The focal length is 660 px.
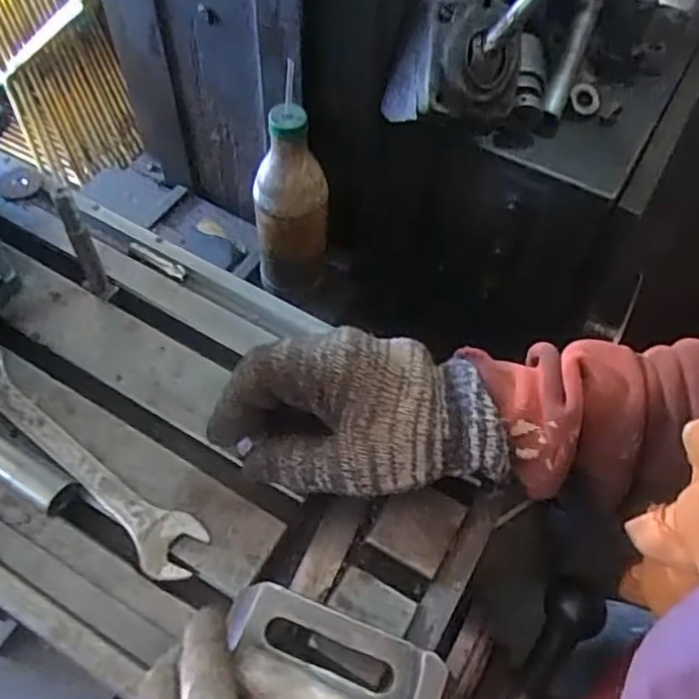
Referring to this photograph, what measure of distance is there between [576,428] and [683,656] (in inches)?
5.47

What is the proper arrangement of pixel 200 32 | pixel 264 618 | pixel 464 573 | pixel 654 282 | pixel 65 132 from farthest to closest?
1. pixel 65 132
2. pixel 654 282
3. pixel 200 32
4. pixel 464 573
5. pixel 264 618

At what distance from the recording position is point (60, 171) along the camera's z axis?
1.581 m

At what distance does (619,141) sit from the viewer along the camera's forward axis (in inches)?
23.71

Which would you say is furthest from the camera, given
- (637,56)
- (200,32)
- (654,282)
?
(654,282)

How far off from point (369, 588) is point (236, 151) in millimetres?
461

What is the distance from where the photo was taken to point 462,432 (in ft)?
1.178

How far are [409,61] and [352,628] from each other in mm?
407

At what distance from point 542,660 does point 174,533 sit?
24.5 cm

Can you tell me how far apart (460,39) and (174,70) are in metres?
0.279

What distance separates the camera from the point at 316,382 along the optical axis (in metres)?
0.346

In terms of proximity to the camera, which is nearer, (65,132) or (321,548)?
(321,548)

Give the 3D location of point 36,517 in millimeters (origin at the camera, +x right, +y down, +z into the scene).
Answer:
(-178, 95, 376)

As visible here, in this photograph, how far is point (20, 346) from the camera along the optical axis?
0.433 metres

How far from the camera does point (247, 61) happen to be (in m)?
0.571

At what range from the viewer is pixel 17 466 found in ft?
1.234

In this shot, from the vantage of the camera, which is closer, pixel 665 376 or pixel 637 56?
pixel 665 376

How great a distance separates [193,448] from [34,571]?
0.107 metres

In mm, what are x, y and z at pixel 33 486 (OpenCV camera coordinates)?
(-178, 77, 373)

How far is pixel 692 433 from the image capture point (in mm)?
308

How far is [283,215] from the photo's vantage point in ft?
1.892

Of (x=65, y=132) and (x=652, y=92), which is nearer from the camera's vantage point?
(x=652, y=92)

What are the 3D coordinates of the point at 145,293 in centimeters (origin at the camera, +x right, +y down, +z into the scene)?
(-14.2, -3.9, 46.3)
